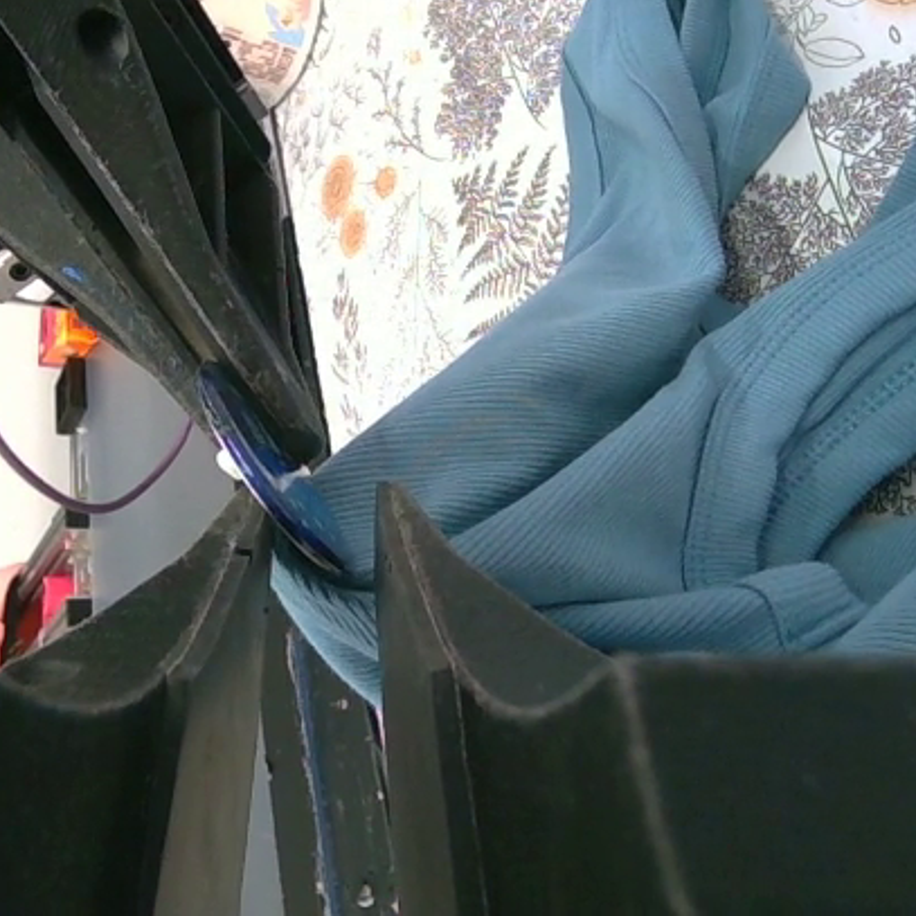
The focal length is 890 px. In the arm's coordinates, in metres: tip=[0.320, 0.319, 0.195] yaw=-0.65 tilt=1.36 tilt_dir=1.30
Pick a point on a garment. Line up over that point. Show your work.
Garment: pixel (649, 455)
Spot straight below the gripper: (867, 544)
Error right in the picture ≈ -0.008 m
Error up in the picture ≈ 0.018 m
Picture right, in the arm's axes = (cos(yaw), sin(yaw)) = (cos(-0.65), sin(-0.65)) = (0.796, -0.605)
Picture up, in the arm's axes = (-sin(yaw), cos(yaw)) = (0.605, 0.796)
Move = error right × picture right + error up × picture up = -0.008 × (0.796, -0.605) + 0.018 × (0.605, 0.796) = (0.005, 0.019) m
New position = tip + move = (0.320, 0.319) + (0.005, 0.019) = (0.325, 0.338) m
Distance to move = √(0.005² + 0.019²) = 0.01965 m
Lined up to begin with (within 0.02 m)? 0.01965 < 0.02, so yes
